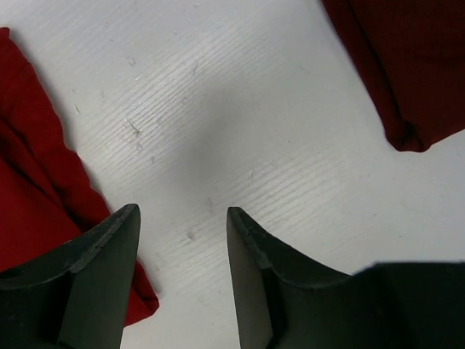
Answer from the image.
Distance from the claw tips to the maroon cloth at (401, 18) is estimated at 19 cm.
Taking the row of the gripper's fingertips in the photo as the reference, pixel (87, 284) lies below it.
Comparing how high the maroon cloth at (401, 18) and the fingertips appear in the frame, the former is higher.
